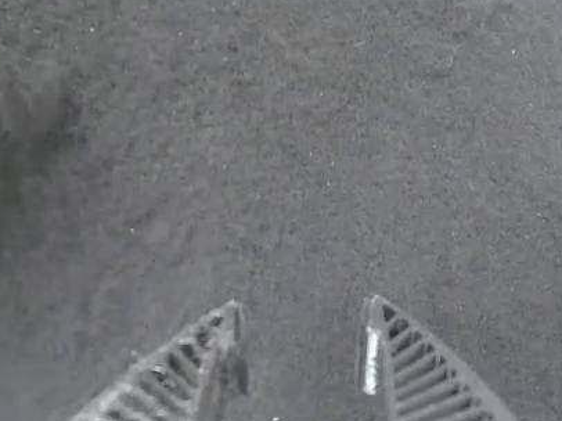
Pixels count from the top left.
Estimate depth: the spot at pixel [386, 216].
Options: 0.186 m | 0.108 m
0.186 m

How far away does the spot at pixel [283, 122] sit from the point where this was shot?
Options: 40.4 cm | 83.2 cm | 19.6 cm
19.6 cm

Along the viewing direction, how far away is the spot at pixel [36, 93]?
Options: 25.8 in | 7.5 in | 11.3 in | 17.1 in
7.5 in

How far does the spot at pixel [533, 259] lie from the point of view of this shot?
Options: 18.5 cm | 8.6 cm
18.5 cm

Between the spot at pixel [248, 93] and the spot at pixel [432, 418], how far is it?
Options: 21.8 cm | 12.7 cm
12.7 cm

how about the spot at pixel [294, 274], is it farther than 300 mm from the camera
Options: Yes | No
No

